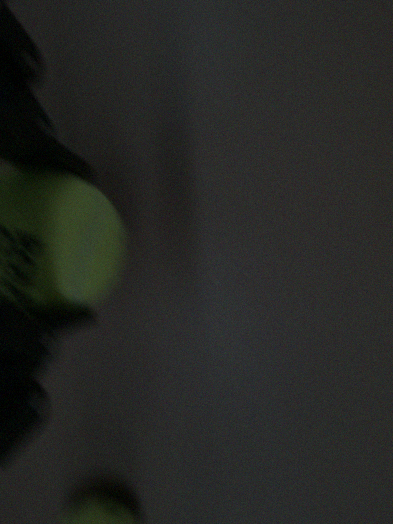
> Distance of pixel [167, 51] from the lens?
27.2 centimetres
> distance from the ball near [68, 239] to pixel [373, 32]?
30.7 centimetres
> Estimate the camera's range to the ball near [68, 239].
13.1 centimetres
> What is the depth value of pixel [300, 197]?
26.8 centimetres
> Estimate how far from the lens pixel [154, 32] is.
27.2 centimetres
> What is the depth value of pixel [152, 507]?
26.9 centimetres
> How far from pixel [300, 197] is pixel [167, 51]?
17.1 centimetres
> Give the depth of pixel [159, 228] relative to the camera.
27.1 centimetres
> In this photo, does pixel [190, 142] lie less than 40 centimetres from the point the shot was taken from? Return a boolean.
true
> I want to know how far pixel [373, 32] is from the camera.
26.7 centimetres
